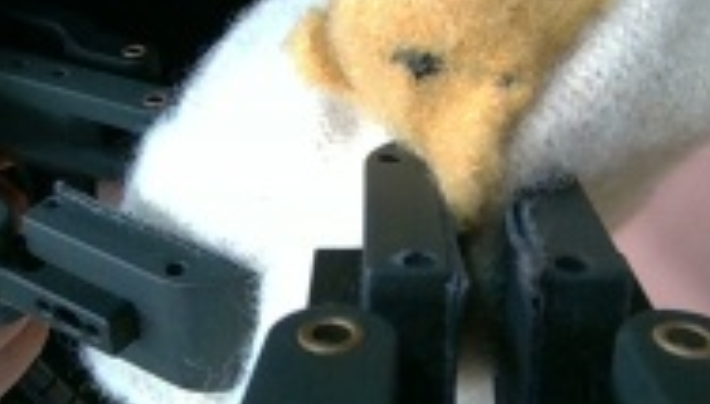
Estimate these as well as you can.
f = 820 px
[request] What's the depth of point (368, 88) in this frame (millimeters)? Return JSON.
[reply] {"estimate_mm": 101}
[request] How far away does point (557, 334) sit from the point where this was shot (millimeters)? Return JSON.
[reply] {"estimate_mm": 74}
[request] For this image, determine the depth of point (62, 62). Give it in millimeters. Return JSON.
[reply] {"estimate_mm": 194}
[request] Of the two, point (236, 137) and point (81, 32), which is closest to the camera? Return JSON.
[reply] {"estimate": "point (236, 137)"}
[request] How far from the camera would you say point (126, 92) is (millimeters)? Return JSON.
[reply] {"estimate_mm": 176}
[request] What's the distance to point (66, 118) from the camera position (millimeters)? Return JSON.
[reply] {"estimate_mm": 181}
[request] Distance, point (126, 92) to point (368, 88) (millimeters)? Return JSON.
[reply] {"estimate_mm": 90}
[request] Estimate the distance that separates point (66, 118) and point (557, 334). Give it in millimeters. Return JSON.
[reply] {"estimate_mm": 138}
